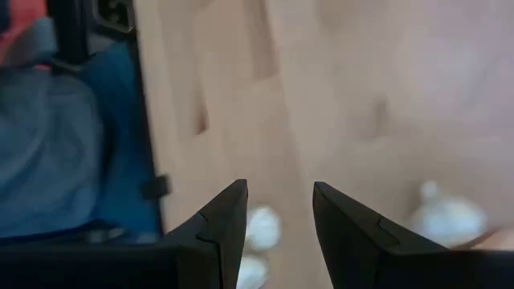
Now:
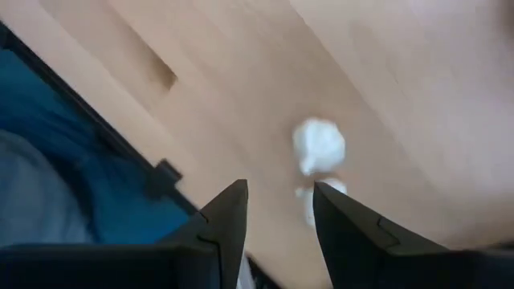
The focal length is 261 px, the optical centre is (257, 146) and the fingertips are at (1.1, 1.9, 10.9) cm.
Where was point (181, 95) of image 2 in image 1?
[203, 142]
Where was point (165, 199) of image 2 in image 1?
[149, 201]
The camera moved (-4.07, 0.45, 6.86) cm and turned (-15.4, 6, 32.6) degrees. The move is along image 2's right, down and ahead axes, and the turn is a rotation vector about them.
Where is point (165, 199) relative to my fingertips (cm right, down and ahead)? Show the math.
Same point in image 1: (149, 201)
Lens distortion: small, but there's too little parallax to triangulate reliably
Estimated depth ≈ 26.1 cm
Right of the camera = (x - centre x) × depth / focal length = (165 - 257) × 26.1 / 261 = -9.2 cm
Down from the camera = (y - centre y) × depth / focal length = (199 - 146) × 26.1 / 261 = 5.3 cm
Offset = (right, down, depth) - fingertips = (-9.2, 5.3, 26.1) - (1.1, 1.9, 10.9) = (-10.3, 3.4, 15.2) cm
Is that point where the fingertips would close? no
